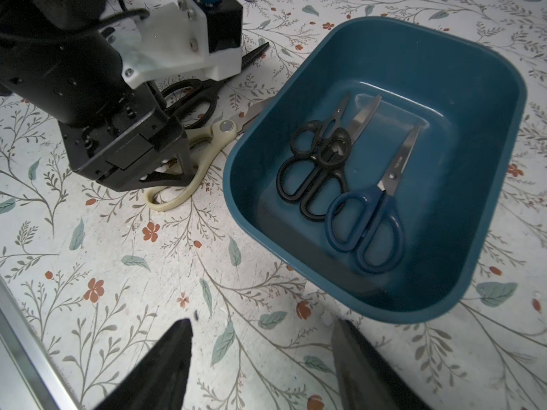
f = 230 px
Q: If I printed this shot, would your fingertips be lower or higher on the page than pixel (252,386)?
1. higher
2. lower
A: 1
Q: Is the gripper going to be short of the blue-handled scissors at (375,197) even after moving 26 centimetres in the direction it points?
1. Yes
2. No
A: 2
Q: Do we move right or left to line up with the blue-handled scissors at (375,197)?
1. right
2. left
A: 1
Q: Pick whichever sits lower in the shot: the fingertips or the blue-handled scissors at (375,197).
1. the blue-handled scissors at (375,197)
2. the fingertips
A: 2
